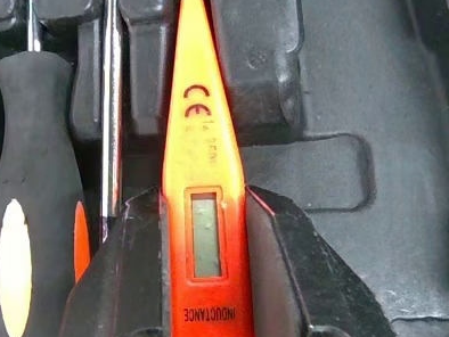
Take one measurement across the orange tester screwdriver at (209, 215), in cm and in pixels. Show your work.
True size: about 1.6 cm
Edge pixels: (168, 217), (246, 215)
Size in pixels = sqrt((246 - 168)^2 + (217 - 215)^2) = 78 px
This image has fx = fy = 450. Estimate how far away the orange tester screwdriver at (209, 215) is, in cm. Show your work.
Distance from the camera = focal length * true size / size in pixels = 450 * 1.6 / 78 = 9.2 cm
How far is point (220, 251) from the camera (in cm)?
8.8
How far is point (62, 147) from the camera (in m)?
0.11
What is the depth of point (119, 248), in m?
0.08
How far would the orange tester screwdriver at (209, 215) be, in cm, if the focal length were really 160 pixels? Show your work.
Distance from the camera = focal length * true size / size in pixels = 160 * 1.6 / 78 = 3.3 cm
